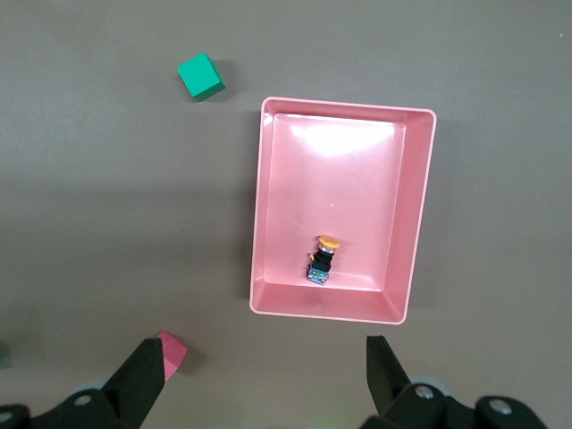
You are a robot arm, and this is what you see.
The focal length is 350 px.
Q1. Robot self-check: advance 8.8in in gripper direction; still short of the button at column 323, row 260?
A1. Yes.

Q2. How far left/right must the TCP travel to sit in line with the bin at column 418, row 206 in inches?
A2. 7.9 to the right

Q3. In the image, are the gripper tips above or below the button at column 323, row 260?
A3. Below.

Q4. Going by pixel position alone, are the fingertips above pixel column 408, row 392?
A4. Yes.

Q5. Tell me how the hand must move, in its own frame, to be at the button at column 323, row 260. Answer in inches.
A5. 2.9 to the right, then 2.6 down, then 16.5 forward

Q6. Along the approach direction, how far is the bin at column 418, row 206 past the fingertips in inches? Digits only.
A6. 13.2

